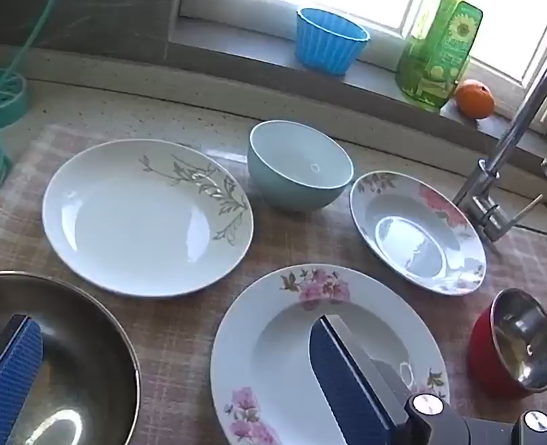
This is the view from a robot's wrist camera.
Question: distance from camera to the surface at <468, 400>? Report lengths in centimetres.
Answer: That's 34.7 centimetres.

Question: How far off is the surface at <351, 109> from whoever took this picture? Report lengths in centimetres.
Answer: Looks like 60.4 centimetres.

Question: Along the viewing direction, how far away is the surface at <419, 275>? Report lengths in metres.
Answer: It's roughly 0.430 metres from the lens.

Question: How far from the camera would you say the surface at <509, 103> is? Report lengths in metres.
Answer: 0.761 metres.

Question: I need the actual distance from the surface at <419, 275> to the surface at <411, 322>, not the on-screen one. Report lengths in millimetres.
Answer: I'd say 90 millimetres.

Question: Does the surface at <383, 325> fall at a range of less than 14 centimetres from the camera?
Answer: No

